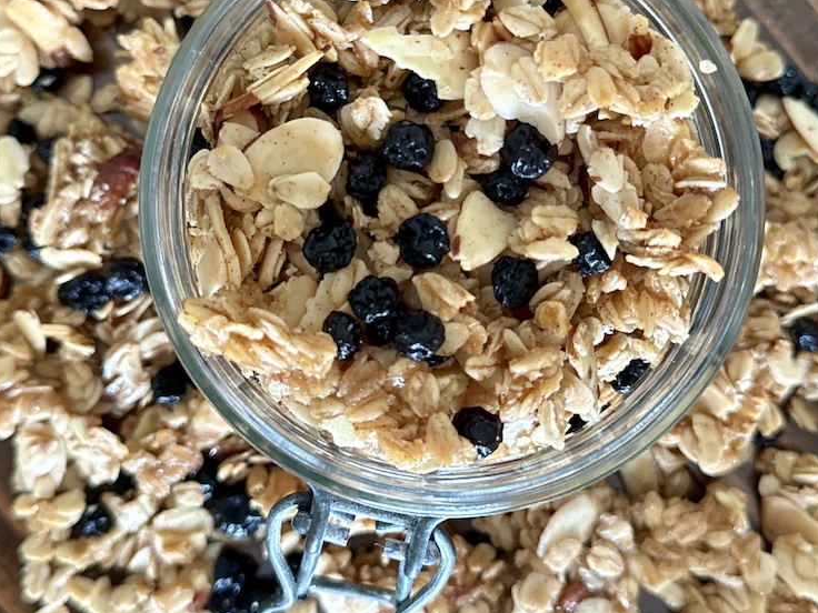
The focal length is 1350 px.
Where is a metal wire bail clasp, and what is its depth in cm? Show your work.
Pixel: (337, 529)
Opposite edges: (269, 555), (442, 586)
Apparent size = √((442 - 269)² + (586 - 555)²) = 176 px
Real size ≈ 3.0 cm
Distance = focal length · real size / apparent size = 1350 · 3.0 / 176 = 23.0 cm
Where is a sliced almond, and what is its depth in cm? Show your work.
Pixel: (295, 152)
Opposite edges: (251, 169), (341, 136)
Apparent size = √((341 - 251)² + (169 - 136)²) = 96 px
Real size ≈ 1.6 cm
Distance = focal length · real size / apparent size = 1350 · 1.6 / 96 = 22.5 cm
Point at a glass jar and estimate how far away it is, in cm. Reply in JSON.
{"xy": [469, 482], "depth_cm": 22.7}
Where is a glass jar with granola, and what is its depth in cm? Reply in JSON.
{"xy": [446, 219], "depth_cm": 22.3}
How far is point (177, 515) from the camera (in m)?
0.27
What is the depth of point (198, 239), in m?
0.22
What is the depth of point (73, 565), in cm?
26.6
